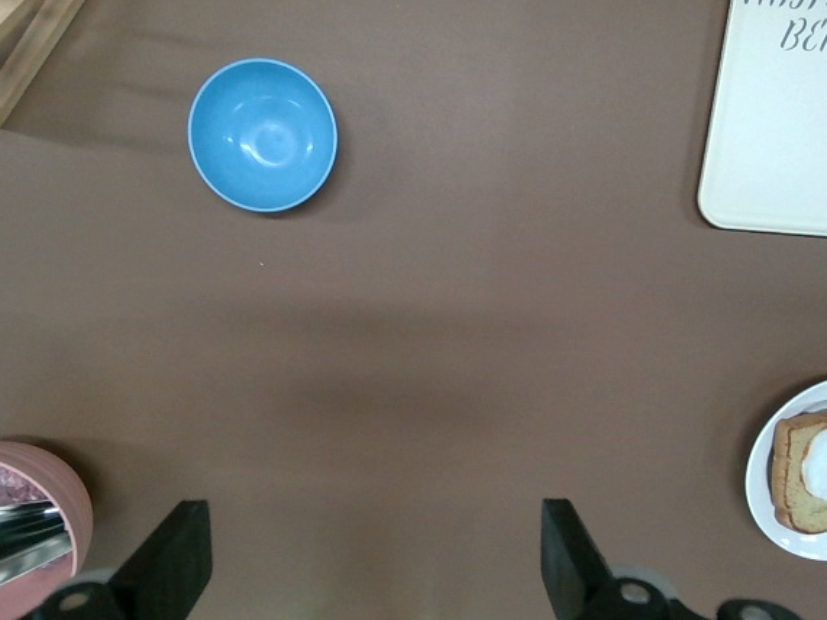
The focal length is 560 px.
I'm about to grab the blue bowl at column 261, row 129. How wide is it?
About 13.4 cm.

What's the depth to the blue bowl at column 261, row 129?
Its depth is about 53.8 cm.

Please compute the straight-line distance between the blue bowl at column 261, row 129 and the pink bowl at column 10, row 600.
Looks like 55.5 cm.

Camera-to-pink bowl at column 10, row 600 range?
Roughly 58.5 cm.

